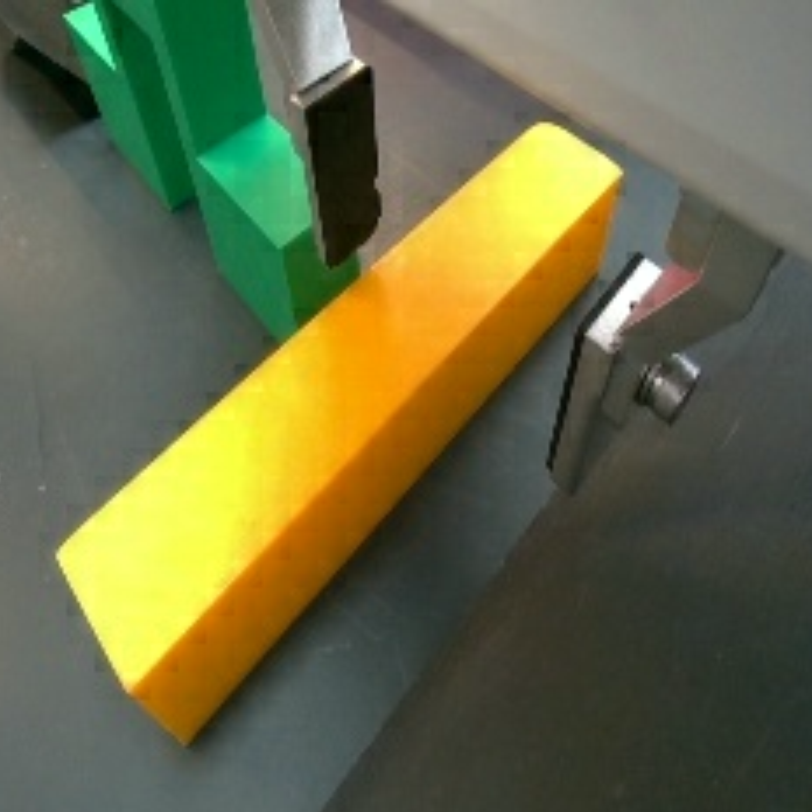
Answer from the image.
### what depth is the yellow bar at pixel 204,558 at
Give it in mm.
Estimated at 133 mm.

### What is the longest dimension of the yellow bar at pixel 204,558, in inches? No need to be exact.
I make the yellow bar at pixel 204,558 about 8 in.

